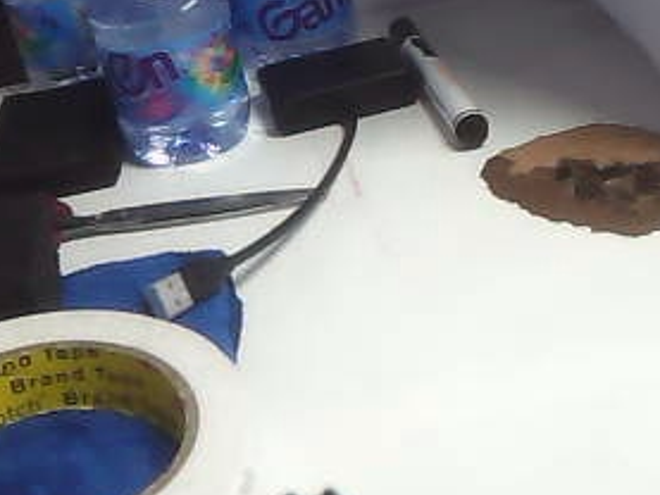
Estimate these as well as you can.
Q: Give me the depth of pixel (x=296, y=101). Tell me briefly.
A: The camera is 0.539 m from pixel (x=296, y=101).
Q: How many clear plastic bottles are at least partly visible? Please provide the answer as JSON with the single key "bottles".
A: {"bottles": 3}
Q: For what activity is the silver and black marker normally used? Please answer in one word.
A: Writing
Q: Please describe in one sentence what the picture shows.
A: The picture shows a white surface holding a roll of tape, a black device with a USB cable, a marker, labelled plastic bottles, a piece of blue material and an irregular brown object with dark pieces on it.
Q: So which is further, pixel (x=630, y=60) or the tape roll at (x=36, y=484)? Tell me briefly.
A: Pixel (x=630, y=60) is deeper.
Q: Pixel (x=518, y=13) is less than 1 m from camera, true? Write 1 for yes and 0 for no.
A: 1
